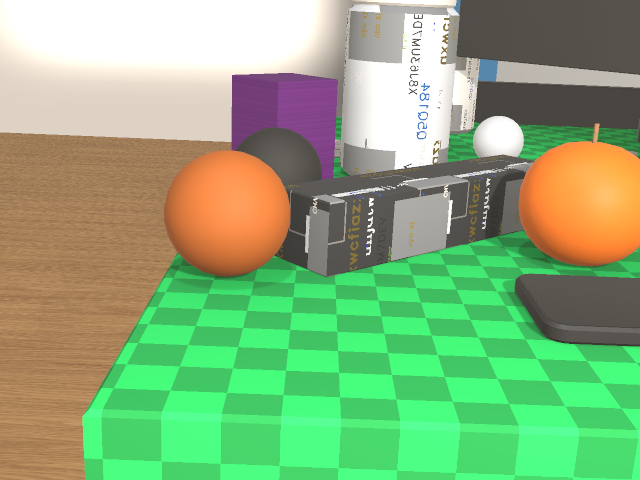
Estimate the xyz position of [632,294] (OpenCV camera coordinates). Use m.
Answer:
(0.143, 0.025, 0.379)

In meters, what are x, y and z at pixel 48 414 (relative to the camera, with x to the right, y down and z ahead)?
(-0.560, 0.360, 1.700)

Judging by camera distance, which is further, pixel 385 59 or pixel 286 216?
pixel 385 59

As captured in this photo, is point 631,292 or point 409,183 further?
point 409,183

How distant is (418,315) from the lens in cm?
36.5

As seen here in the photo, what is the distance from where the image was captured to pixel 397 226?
434 millimetres

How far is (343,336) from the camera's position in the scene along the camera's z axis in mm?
338

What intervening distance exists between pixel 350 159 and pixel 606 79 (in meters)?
4.298

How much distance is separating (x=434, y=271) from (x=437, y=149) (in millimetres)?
220

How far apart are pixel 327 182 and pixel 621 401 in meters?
0.202

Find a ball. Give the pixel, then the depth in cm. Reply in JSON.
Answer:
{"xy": [227, 213], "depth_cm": 37.1}

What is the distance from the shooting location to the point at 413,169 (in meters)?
0.487

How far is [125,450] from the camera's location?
0.273 m

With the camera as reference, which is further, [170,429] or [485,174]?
[485,174]

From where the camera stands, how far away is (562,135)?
2.971ft

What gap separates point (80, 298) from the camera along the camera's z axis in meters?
2.345

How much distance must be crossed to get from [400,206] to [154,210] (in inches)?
117.36

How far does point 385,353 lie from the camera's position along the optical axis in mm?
324
